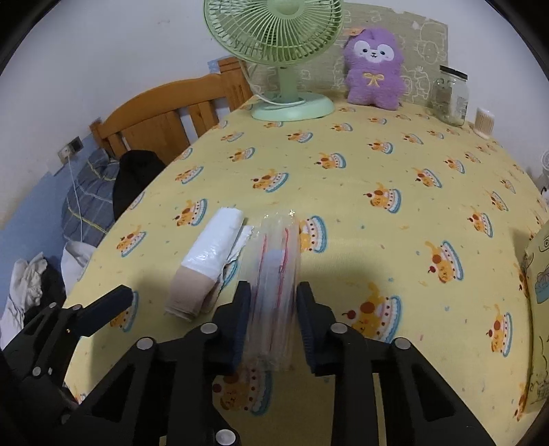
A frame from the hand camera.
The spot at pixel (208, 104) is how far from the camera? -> 55.4 centimeters
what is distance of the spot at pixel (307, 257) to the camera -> 14.9 centimeters
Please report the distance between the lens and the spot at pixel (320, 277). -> 13.7 centimeters
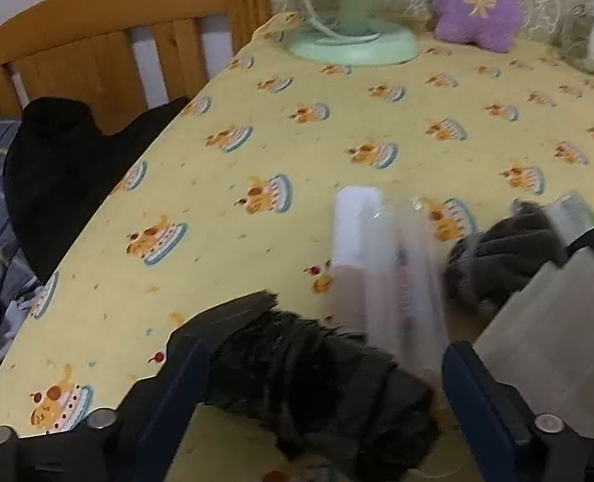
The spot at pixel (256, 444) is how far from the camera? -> 14.2 centimeters
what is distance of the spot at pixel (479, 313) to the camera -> 17.2 centimeters
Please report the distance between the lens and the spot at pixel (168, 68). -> 68.6 centimeters
